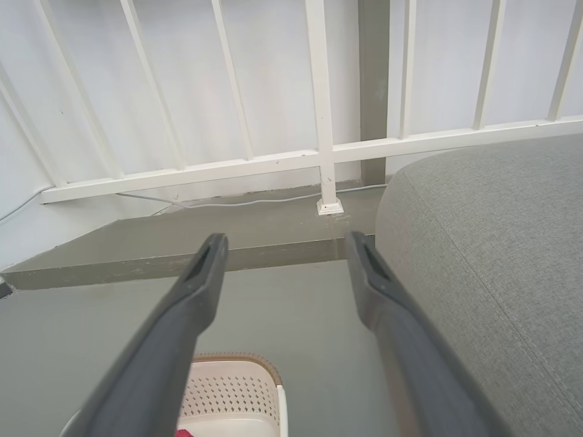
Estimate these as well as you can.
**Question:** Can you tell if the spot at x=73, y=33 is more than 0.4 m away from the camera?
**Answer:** Yes

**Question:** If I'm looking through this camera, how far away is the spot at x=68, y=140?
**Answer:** Around 0.866 m

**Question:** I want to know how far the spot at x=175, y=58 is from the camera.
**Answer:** Around 0.901 m

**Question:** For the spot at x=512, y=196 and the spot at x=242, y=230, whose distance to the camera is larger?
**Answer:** The spot at x=242, y=230

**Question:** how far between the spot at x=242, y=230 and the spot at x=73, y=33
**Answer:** Around 0.793 m

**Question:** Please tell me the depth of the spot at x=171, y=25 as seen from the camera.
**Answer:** Around 0.854 m

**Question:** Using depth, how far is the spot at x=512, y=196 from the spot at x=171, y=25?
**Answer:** Around 0.963 m

